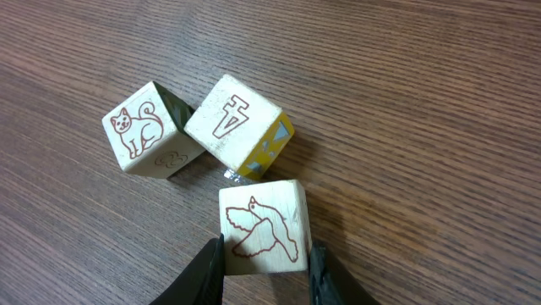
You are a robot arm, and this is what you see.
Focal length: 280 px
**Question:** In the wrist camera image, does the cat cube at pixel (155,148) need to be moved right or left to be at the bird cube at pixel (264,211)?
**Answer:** right

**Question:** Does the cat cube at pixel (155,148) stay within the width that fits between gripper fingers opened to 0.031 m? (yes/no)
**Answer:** no

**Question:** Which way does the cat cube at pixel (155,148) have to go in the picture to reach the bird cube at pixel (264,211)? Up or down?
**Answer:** down

